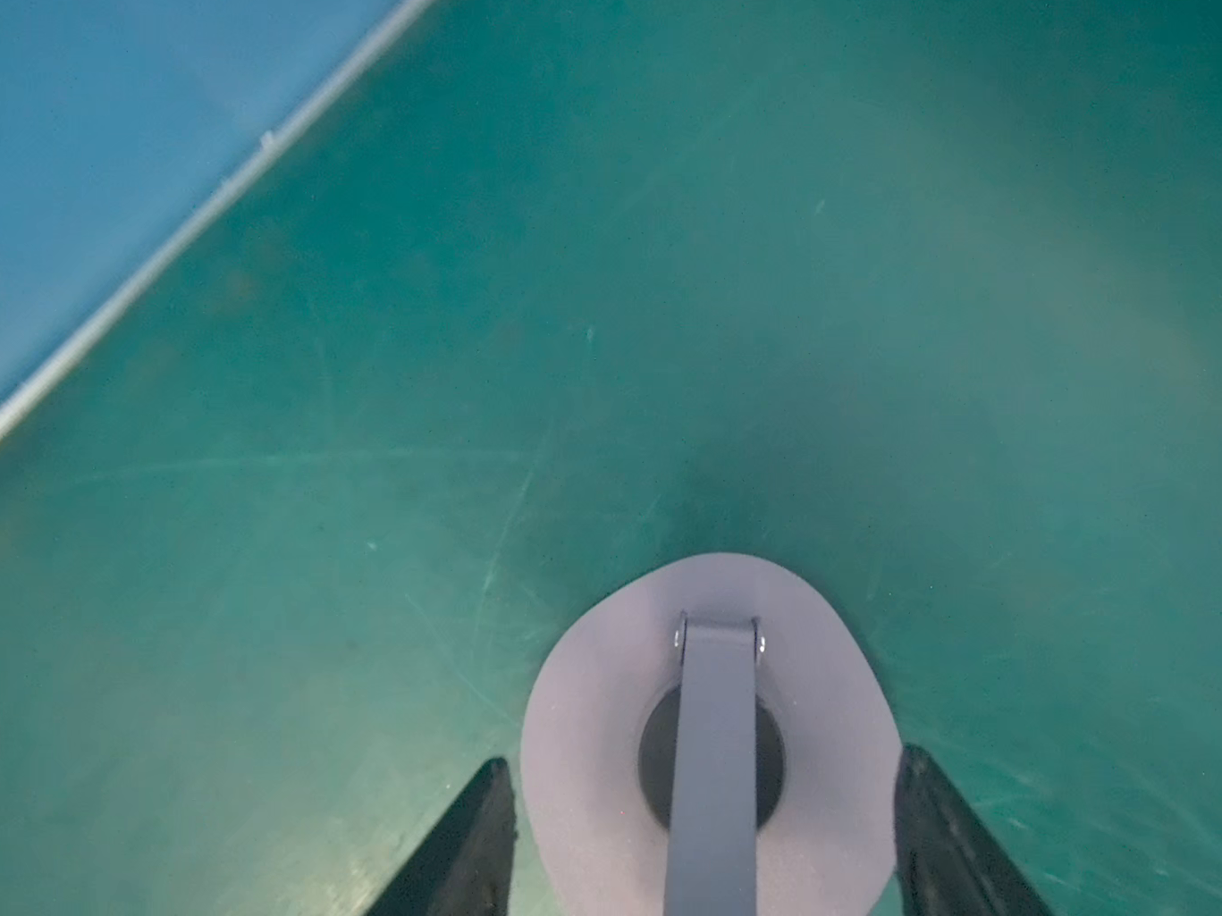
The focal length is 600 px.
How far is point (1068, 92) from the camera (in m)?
0.177
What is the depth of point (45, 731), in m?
0.141
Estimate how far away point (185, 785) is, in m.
0.140
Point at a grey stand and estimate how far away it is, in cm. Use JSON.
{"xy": [713, 810], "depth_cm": 9.4}
